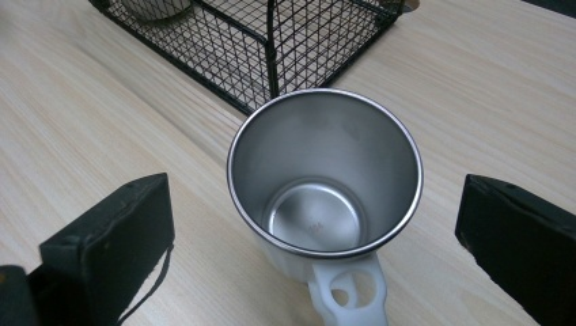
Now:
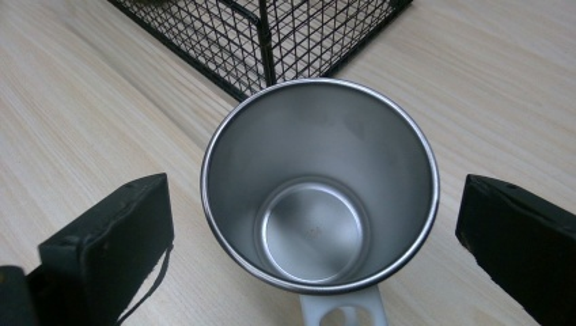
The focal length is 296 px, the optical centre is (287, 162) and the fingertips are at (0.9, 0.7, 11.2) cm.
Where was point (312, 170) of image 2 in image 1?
[314, 172]
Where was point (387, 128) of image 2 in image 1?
[380, 131]
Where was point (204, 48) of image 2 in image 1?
[210, 64]
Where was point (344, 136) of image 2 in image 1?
[342, 139]
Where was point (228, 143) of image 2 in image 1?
[246, 143]
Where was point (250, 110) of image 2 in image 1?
[263, 117]
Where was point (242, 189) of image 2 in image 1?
[254, 188]
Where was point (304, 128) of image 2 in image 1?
[308, 133]
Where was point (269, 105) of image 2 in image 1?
[280, 112]
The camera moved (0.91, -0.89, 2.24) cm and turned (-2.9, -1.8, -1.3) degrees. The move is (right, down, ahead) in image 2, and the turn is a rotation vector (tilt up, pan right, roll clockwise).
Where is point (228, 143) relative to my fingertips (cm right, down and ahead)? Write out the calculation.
In image 1: (246, 143)
Lens distortion: small
With the camera's turn undone = (246, 143) rotated by (2.9, 1.8, 1.3) degrees = (256, 127)
Parallax in x = 256 − 228 = 28 px
Pixels from centre = 256 − 287 = -31 px
Depth = (focal length × move right − pixels from centre × move ahead) / parallax = (296 × 0.91 − (-31) × 2.24) / 28 = (269.36 − (-69.44)) / 28 = 338.8 / 28 = 12.1 cm
Right of the camera = (x − centre x) × depth / focal length = (228 − 287) × 12.1 / 296 = -2.4 cm
Down from the camera = (y − centre y) × depth / focal length = (143 − 162) × 12.1 / 296 = -0.8 cm
From the fingertips = (right, down, depth) − fingertips = (-2.4, -0.8, 12.1) − (0.9, 0.7, 11.2) = (-3.3, -1.5, 0.9) cm
Between the fingers? maybe
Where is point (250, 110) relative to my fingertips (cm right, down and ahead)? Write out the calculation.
In image 1: (263, 117)
Lens distortion: small
With the camera's turn undone = (263, 117) rotated by (2.9, 1.8, 1.3) degrees = (273, 101)
Parallax in x = 273 − 250 = 23 px
Pixels from centre = 273 − 287 = -14 px
Depth = (focal length × move right − pixels from centre × move ahead) / parallax = (296 × 0.91 − (-14) × 2.24) / 23 = (269.36 − (-31.36)) / 23 = 300.72 / 23 = 13.1 cm
Right of the camera = (x − centre x) × depth / focal length = (250 − 287) × 13.1 / 296 = -1.6 cm
Down from the camera = (y − centre y) × depth / focal length = (110 − 162) × 13.1 / 296 = -2.3 cm
From the fingertips = (right, down, depth) − fingertips = (-1.6, -2.3, 13.1) − (0.9, 0.7, 11.2) = (-2.5, -3.0, 1.9) cm
Between the fingers? no
